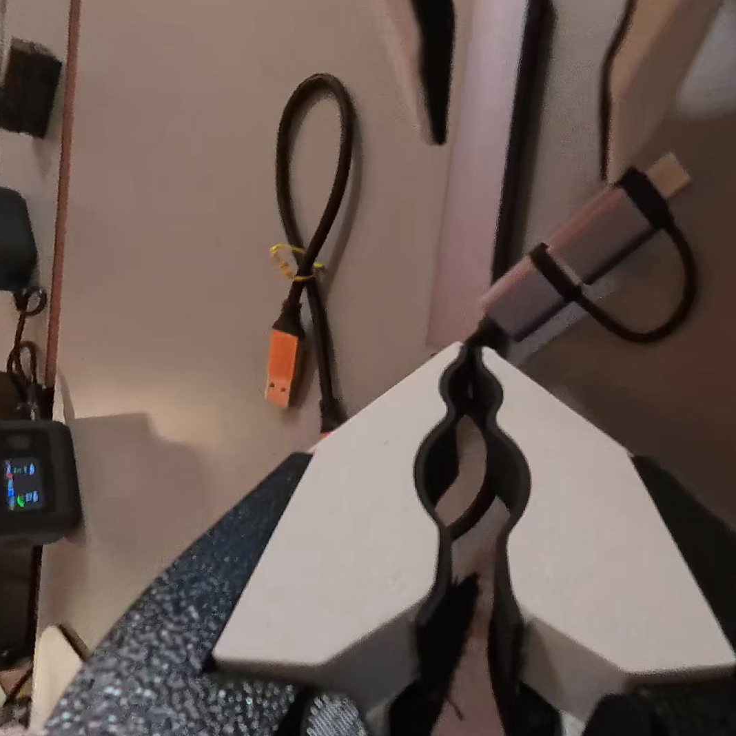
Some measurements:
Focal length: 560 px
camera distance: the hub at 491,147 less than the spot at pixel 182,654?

nope

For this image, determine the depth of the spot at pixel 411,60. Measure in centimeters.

11.7

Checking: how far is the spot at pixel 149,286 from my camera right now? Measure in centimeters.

33.8

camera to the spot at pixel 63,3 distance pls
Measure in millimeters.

453

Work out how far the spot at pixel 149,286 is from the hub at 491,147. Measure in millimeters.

233

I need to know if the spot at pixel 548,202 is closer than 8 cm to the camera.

nope

